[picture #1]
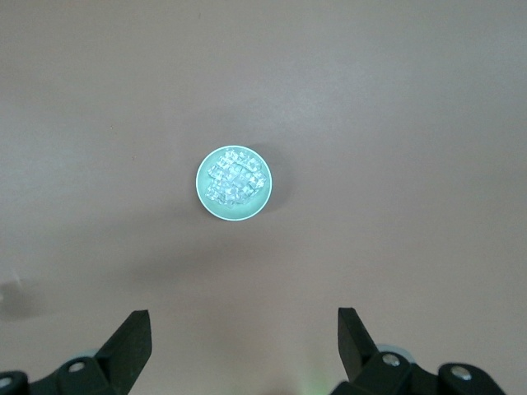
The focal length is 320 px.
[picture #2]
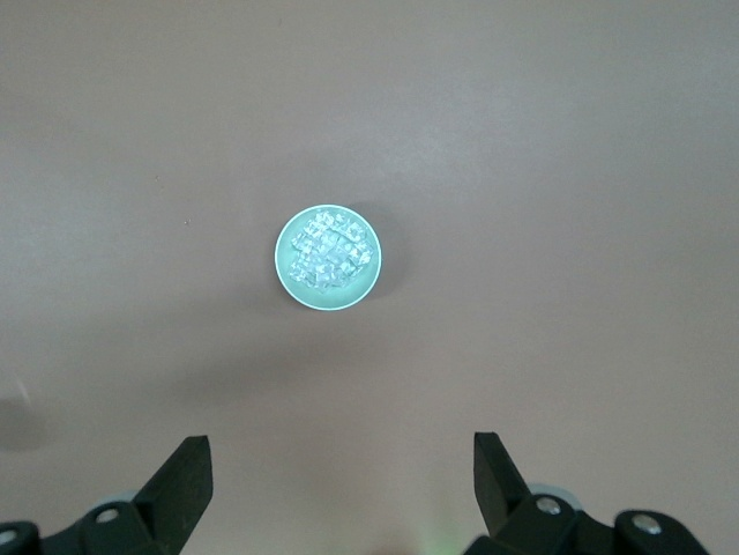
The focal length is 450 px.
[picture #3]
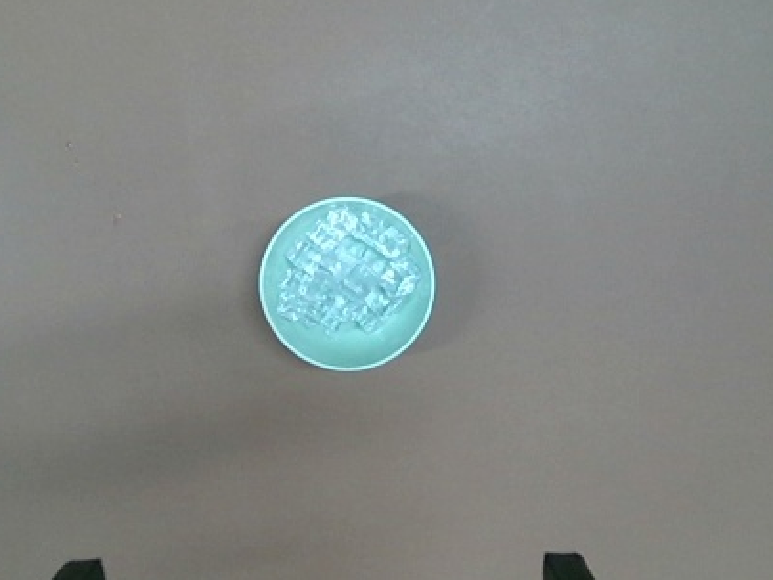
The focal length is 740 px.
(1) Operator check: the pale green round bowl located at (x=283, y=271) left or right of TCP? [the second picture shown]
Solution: The pale green round bowl located at (x=283, y=271)? left.
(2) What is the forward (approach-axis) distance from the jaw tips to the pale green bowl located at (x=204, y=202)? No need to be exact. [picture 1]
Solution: Roughly 41 cm.
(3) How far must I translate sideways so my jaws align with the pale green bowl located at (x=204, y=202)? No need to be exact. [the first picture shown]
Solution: Should be 9 cm to the left.
